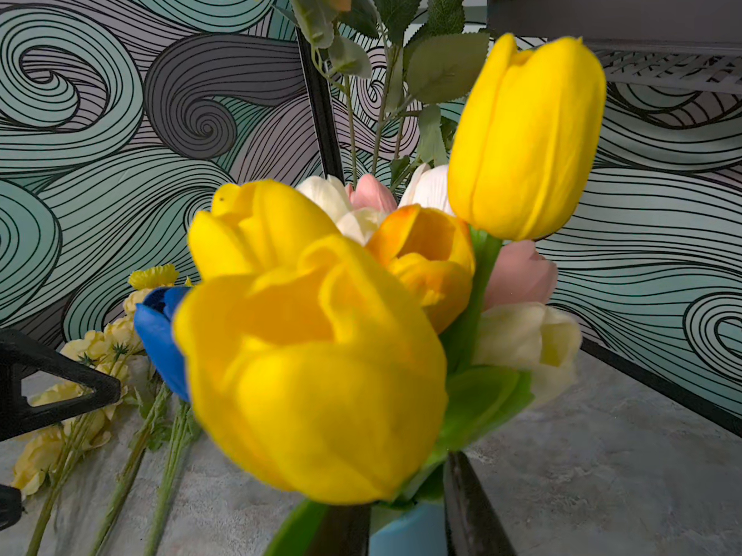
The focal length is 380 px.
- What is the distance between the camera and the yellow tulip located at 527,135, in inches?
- about 3.3 in
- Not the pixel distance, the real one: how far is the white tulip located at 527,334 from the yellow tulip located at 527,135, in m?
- about 0.051 m
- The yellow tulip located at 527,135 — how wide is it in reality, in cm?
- about 3.2 cm
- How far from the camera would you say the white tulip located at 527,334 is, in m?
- about 0.105 m
